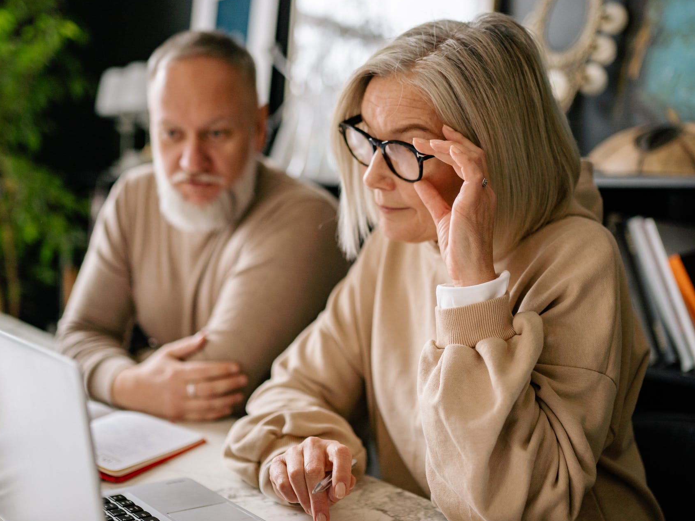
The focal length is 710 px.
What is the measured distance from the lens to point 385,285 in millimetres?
1318

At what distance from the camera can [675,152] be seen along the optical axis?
5.46 feet

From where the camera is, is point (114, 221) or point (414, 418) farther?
point (114, 221)

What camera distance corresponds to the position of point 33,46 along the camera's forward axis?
368 centimetres

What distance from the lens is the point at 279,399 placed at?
1.22 metres

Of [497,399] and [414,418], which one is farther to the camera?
[414,418]

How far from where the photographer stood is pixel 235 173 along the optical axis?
70.6 inches

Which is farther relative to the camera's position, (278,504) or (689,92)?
(689,92)

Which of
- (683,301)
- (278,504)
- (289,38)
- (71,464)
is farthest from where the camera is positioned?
(289,38)

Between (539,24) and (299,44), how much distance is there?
1.27 m

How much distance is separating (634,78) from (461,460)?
159cm

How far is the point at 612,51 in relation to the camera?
208 cm

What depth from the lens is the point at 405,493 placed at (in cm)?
107

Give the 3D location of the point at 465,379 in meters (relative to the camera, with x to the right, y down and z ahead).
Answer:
(0.15, 0.15, 0.88)

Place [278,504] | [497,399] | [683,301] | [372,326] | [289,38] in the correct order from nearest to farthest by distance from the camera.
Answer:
1. [497,399]
2. [278,504]
3. [372,326]
4. [683,301]
5. [289,38]

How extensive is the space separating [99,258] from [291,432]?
103 centimetres

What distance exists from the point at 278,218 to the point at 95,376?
55cm

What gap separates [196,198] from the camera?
5.87 ft

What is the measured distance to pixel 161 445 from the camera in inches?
47.9

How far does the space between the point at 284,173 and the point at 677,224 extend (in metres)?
1.07

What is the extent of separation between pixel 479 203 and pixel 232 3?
2.97 metres

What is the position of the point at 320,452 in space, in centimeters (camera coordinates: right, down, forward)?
(-4, 27, 101)

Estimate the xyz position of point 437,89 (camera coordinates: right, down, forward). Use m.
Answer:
(0.13, -0.25, 1.03)
